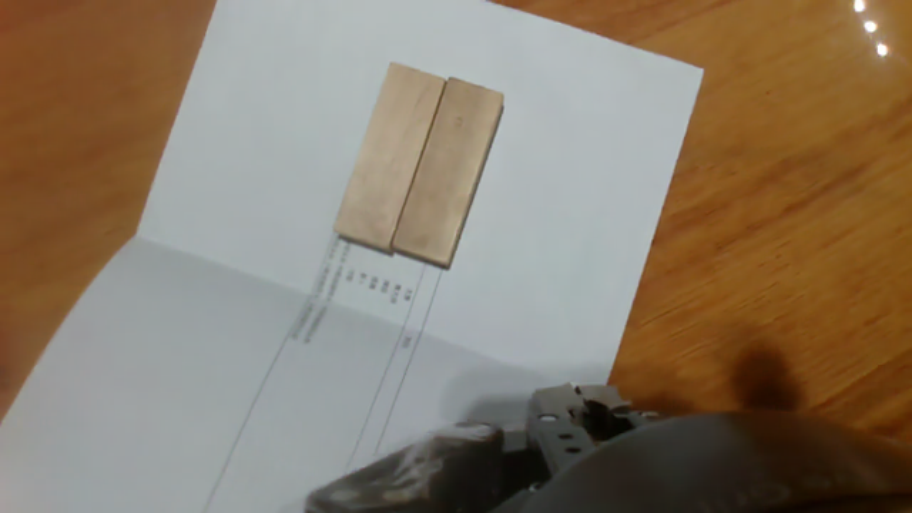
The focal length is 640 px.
Edge to edge, how wide is the block @ (413,87)? Answer in a sentence. Width-wise, the block @ (413,87) comes in at 1.0 inches.
What's the distance to the paper from the camera position? Answer in a sentence. As far as I can tell, the paper is 10.8 inches from the camera.
distance camera the block @ (413,87)
Answer in a sentence. The block @ (413,87) lies at roughly 10.5 inches from the camera.
Check the length of the block @ (413,87). Answer in a sentence. Measured along its longest side, the block @ (413,87) is about 3.0 inches.
